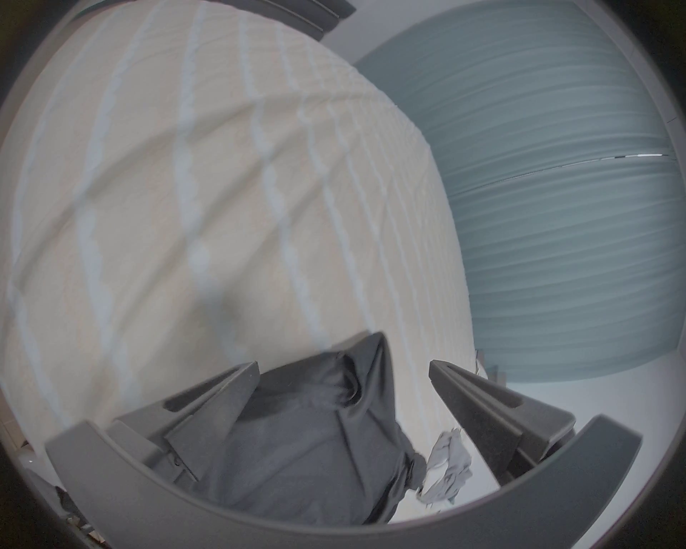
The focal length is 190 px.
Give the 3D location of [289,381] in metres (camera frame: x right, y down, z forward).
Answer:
(-0.044, 0.090, 0.138)

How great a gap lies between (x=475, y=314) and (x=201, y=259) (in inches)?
66.59

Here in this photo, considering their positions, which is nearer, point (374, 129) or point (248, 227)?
point (248, 227)

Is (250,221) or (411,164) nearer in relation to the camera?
(250,221)

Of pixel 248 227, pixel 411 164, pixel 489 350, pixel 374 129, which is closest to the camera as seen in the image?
pixel 248 227

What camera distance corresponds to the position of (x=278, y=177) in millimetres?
163

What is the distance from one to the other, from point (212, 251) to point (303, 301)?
89 millimetres

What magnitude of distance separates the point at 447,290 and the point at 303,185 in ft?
1.88

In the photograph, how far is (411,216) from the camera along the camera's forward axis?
15.76 inches

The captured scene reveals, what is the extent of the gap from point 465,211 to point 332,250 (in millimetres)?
1370

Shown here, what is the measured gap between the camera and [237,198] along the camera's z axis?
0.13 m

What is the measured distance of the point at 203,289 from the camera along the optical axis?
0.11m

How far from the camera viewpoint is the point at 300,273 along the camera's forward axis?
0.17 metres

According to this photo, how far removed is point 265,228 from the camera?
0.15 meters

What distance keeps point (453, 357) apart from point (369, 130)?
72.5 centimetres

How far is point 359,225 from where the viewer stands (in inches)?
9.71

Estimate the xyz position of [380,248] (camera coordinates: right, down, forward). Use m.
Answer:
(0.057, -0.038, 0.276)

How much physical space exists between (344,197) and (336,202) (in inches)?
0.82

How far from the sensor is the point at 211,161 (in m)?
0.12

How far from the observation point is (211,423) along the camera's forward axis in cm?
4.8

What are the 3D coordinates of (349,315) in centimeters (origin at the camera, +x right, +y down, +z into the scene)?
(0.8, 4.7, 21.0)

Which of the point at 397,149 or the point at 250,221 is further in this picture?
the point at 397,149

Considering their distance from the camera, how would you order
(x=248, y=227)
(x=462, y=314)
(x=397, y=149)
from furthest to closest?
(x=462, y=314) > (x=397, y=149) > (x=248, y=227)
